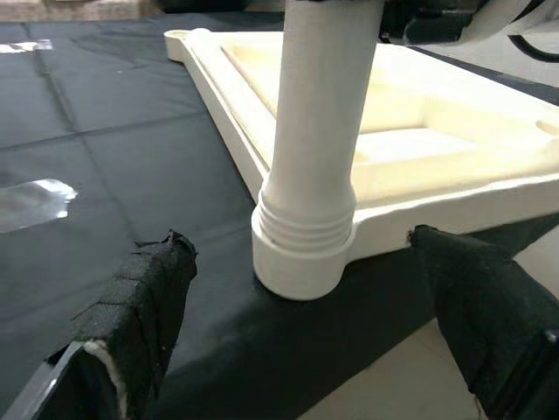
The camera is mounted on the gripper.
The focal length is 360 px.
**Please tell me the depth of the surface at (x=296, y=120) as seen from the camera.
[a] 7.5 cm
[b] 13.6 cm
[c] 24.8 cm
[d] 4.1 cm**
[b] 13.6 cm

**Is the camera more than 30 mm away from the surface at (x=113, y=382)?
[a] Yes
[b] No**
[a] Yes

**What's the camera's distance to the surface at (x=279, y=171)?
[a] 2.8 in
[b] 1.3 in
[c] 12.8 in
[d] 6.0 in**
[d] 6.0 in

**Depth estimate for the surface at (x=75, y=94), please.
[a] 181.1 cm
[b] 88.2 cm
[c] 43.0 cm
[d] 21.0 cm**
[c] 43.0 cm

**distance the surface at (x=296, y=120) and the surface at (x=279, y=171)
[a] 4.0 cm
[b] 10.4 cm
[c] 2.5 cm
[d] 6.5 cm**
[c] 2.5 cm

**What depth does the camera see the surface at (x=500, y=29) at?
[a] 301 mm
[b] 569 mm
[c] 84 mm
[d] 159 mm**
[d] 159 mm

